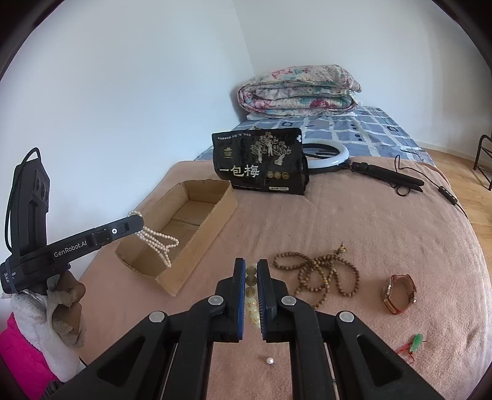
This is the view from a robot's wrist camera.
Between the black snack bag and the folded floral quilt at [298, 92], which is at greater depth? the folded floral quilt
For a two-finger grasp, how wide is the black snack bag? ~5.8 inches
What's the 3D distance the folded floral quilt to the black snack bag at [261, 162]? ~31.7 inches
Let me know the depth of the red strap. ~7.6 inches
